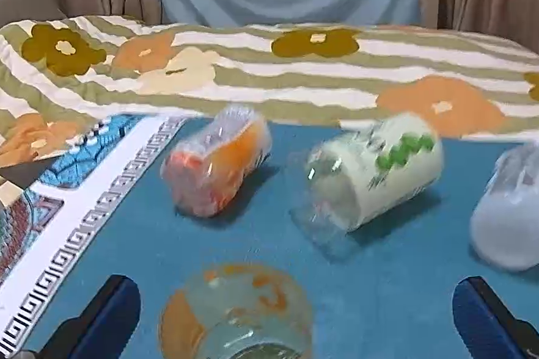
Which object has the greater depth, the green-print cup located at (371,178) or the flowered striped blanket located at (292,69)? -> The flowered striped blanket.
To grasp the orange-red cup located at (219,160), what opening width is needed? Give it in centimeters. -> Approx. 5.5 centimeters.
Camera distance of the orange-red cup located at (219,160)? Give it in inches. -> Approx. 10.8 inches.
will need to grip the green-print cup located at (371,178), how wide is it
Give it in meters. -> Approx. 0.060 meters.
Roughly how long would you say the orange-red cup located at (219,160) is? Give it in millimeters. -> Approx. 101 millimeters.
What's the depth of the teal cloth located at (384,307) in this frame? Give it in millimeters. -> Approx. 220 millimeters.
